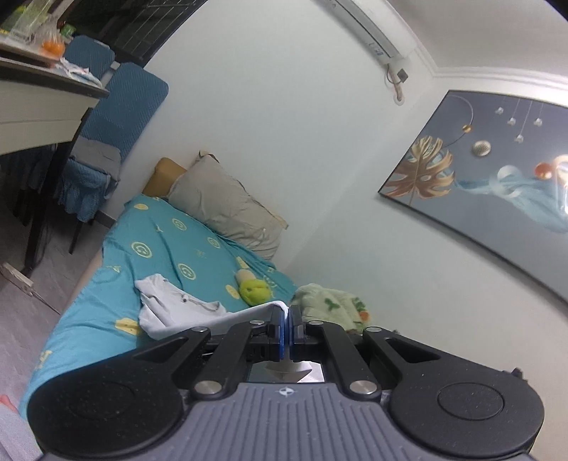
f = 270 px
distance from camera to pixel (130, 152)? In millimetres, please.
1252 millimetres
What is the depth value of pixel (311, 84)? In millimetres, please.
1403 millimetres
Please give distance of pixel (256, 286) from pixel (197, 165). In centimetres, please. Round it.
74 centimetres
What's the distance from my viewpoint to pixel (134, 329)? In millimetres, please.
479 millimetres
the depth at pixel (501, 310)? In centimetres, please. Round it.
72 centimetres
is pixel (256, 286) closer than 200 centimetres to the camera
Yep
